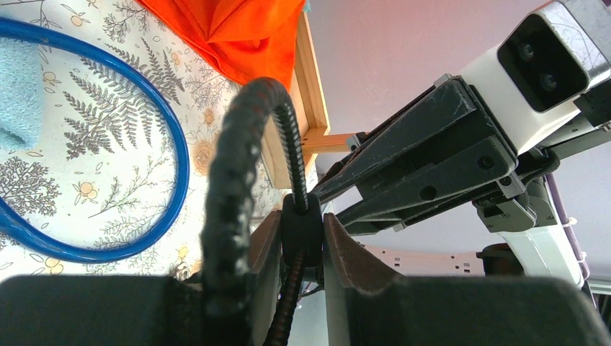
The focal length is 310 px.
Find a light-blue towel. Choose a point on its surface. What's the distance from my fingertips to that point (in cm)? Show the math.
Where the fingertips would meet: at (302, 215), depth ≈ 14.9 cm
Light-blue towel: at (21, 97), depth ≈ 20.6 cm
Forward = object depth − fingertip depth = 20.6 − 14.9 = 5.7 cm
Right of the fingertips ≈ -18.9 cm
Down from the fingertips ≈ -7.1 cm
Total distance = √(forward² + right² + down²) = √(5.7² + (-18.9)² + (-7.1)²) = 21.0 cm
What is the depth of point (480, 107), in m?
0.165
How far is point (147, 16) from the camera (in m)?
0.320
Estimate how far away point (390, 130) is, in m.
0.177
